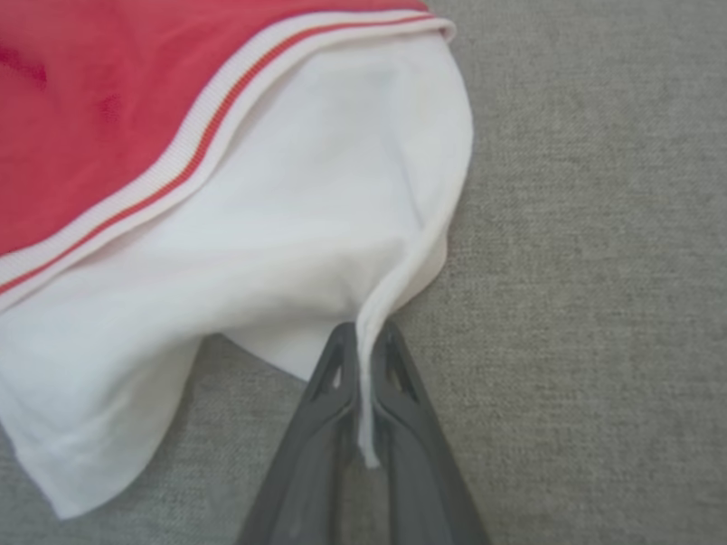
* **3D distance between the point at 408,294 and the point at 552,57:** 88 mm.
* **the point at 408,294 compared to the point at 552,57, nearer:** The point at 408,294.
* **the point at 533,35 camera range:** 141 mm.
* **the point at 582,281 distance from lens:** 96 mm.
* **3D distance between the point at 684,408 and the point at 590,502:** 27 mm.
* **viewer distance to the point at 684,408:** 82 mm.
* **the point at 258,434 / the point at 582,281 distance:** 79 mm.
